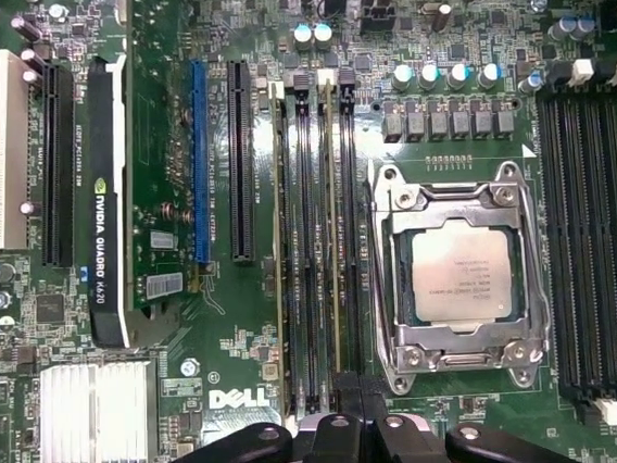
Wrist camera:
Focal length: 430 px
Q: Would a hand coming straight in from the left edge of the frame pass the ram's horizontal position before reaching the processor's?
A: Yes
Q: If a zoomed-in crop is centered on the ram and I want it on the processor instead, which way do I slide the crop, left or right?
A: Right
